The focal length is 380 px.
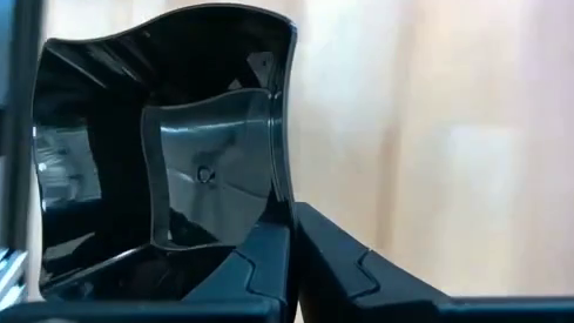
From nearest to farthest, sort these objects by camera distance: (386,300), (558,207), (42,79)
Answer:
(386,300), (42,79), (558,207)

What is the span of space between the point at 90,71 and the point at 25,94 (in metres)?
0.104

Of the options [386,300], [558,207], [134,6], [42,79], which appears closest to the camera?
[386,300]

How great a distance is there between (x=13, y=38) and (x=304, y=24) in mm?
159

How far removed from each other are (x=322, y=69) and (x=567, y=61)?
95 mm

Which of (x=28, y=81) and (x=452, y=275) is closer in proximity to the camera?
(x=452, y=275)

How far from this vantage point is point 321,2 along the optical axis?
17.1 cm

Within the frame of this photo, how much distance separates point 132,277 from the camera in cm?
12.7

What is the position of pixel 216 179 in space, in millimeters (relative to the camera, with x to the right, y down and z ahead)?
(-23, 6, 126)

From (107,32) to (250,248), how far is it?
0.536 ft

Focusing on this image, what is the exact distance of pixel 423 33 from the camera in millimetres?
164

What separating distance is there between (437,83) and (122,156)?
12.9cm

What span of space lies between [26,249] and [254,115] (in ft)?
0.533

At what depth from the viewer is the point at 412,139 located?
164 millimetres

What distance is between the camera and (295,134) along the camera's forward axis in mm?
173

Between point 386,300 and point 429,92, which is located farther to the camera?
point 429,92

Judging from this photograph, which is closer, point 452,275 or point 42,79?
point 42,79

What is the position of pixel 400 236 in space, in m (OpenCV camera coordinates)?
(0.048, 0.032, 0.165)

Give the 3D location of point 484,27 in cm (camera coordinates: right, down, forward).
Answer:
(8.0, -5.5, 16.0)

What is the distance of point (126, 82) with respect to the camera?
127 mm

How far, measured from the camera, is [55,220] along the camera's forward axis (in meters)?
0.129

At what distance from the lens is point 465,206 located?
0.529 feet

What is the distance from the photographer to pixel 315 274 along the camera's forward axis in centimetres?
7.9
